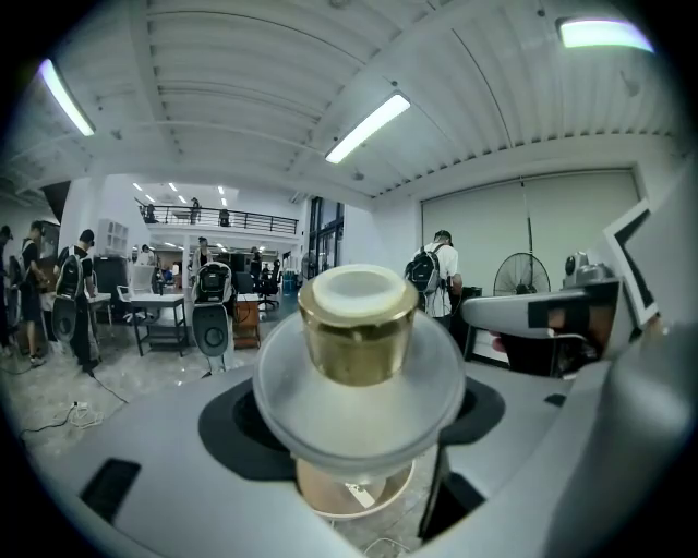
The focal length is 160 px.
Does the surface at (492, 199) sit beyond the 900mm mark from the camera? yes
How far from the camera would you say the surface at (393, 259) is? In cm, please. The depth is 321cm.
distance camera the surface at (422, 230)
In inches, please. Roughly 112in.
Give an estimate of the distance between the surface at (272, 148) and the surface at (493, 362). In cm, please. approx 421cm
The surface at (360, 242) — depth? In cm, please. Roughly 403cm from the viewpoint.
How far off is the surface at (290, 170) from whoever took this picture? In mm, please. Depth: 2330mm.
